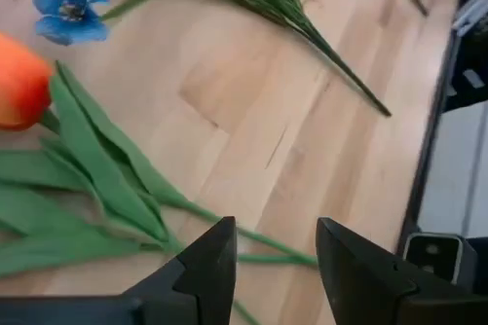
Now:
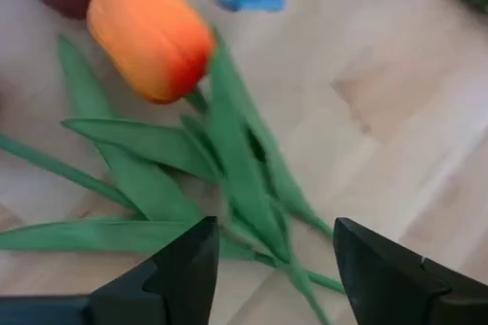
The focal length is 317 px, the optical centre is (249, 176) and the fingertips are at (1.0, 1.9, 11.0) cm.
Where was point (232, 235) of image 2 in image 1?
[114, 232]
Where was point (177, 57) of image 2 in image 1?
[19, 88]
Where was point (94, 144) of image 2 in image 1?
out of view
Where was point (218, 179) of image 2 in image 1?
[89, 187]
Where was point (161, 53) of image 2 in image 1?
[0, 83]
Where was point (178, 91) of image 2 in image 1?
[29, 117]
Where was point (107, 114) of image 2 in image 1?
out of view
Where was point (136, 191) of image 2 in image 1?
[9, 213]
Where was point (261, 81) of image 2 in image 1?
[113, 99]
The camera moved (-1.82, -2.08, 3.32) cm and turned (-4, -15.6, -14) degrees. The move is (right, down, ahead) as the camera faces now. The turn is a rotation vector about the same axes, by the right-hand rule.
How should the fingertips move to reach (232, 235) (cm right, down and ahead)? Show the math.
Same point in image 1: (114, 232)
Lens distortion: small
Without the rotation = (114, 232) rotated by (4, 15.6, 14) degrees = (201, 185)
Parallax in y = 185 - 235 = -50 px
Pixels from centre = 185 - 176 = 9 px
Depth = (focal length * move down - pixels from centre * move ahead) / parallax = (317 * (-2.08) - 9 * 3.32) / (-50) = (-659.36 - 29.88) / (-50) = -689.24 / (-50) = 13.8 cm
Right of the camera = (x - centre x) * depth / focal length = (232 - 249) * 13.8 / 317 = -0.7 cm
Down from the camera = (y - centre y) * depth / focal length = (235 - 176) * 13.8 / 317 = 2.6 cm
From the fingertips = (right, down, depth) - fingertips = (-0.7, 2.6, 13.8) - (1.0, 1.9, 11.0) = (-1.7, 0.7, 2.8) cm
If I closed now, would that point be between the fingertips? no
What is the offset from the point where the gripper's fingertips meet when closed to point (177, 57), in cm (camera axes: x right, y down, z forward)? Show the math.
Same point in image 1: (19, 88)
Lens distortion: small, but the point shifts too little to triangulate reliably
Depth by eye ~ 9.6 cm
Right of the camera = (x - centre x) * depth / focal length = (177 - 249) * 9.6 / 317 = -2.2 cm
Down from the camera = (y - centre y) * depth / focal length = (57 - 176) * 9.6 / 317 = -3.6 cm
From the fingertips = (right, down, depth) - fingertips = (-2.2, -3.6, 9.6) - (1.0, 1.9, 11.0) = (-3.2, -5.5, -1.4) cm
If I closed now, would that point be between the fingertips? no
